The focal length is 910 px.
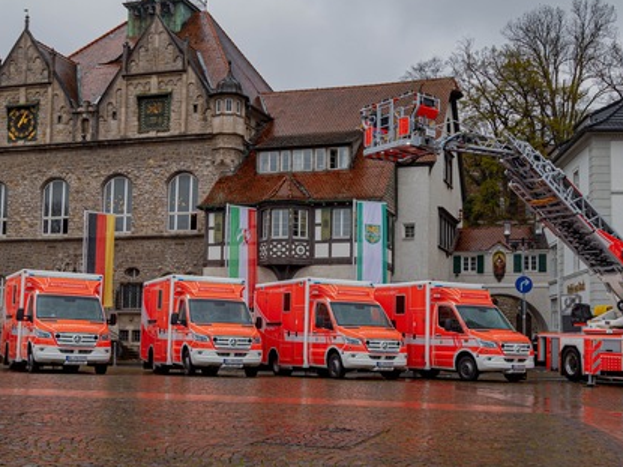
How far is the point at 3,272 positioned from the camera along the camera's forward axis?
48.9 meters

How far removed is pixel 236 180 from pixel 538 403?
29790 millimetres

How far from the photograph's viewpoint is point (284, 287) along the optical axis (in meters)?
27.2

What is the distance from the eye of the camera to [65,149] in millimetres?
48707

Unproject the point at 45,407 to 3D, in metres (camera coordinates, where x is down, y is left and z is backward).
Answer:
(2.64, 4.02, -13.83)

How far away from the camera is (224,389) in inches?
728

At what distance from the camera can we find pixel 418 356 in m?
26.0

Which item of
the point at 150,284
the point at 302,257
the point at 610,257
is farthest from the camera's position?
the point at 302,257

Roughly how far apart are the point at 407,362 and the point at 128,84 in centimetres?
2766

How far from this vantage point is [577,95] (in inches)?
1863

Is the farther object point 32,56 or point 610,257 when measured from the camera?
point 32,56

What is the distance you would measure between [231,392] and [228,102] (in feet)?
96.9

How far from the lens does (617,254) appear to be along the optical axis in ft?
78.0

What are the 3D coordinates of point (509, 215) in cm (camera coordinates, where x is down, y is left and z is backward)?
(-105, -1154, -5277)

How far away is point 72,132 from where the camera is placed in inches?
1918

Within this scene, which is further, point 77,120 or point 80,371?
point 77,120

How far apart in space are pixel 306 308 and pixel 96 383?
23.8ft

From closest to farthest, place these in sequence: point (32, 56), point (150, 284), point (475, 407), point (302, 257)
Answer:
point (475, 407) → point (150, 284) → point (302, 257) → point (32, 56)

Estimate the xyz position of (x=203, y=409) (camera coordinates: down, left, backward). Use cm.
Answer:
(266, 164, -1379)

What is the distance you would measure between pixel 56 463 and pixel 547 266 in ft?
129

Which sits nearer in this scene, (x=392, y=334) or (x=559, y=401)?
(x=559, y=401)

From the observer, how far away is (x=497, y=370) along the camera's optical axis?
24189 mm

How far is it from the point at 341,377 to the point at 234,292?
4.41 metres
